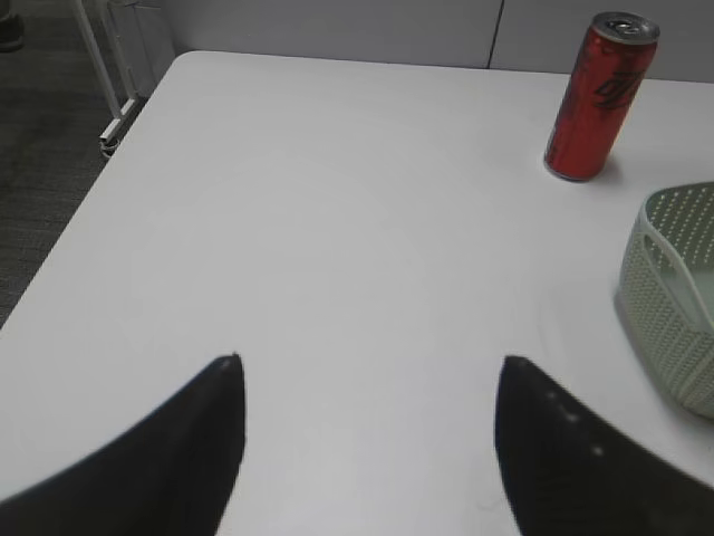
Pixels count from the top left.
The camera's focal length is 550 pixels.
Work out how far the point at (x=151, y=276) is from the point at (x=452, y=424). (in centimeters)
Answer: 26.4 cm
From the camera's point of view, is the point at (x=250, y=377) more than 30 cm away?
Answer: yes
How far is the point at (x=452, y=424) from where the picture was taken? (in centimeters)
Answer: 36.8 cm
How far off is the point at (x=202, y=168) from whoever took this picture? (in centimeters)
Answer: 54.2 cm
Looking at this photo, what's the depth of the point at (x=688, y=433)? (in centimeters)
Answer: 36.7 cm
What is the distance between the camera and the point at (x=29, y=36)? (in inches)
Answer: 83.2 in
